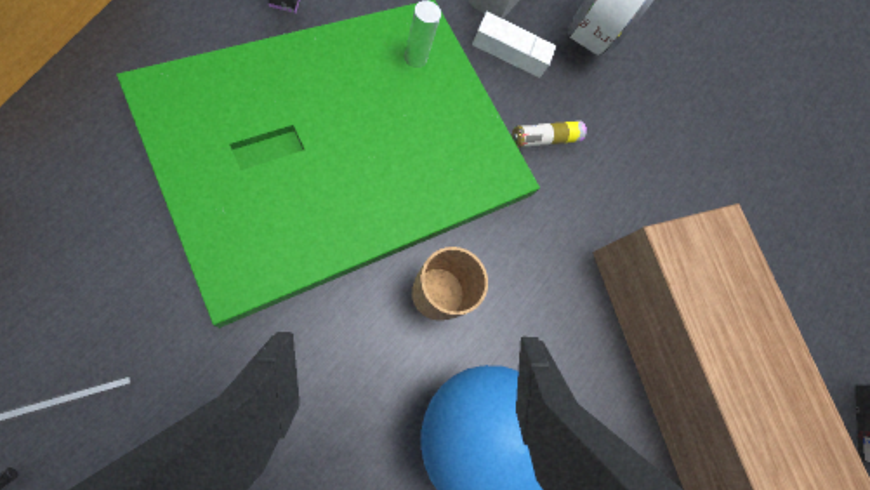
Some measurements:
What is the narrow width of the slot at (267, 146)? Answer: 1.8 cm
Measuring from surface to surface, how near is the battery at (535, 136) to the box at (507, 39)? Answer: 4.2 cm
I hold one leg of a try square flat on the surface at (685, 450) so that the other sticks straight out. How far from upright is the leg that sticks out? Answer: 90°
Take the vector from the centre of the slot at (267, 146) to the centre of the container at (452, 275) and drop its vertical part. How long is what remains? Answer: 13.0 cm
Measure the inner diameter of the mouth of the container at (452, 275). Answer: 3.3 cm
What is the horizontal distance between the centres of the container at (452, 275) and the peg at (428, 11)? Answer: 15.6 cm
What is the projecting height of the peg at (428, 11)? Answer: 4.0 cm
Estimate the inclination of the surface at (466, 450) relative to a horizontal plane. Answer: 39°
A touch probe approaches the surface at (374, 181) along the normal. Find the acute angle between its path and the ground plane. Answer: 90°
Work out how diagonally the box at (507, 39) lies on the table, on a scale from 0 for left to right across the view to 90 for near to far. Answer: 21°
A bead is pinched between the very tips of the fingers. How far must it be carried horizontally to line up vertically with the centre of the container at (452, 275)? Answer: 6.0 cm
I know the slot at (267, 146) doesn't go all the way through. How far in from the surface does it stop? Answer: 0.7 cm
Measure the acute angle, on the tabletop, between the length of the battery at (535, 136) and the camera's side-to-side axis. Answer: 12°
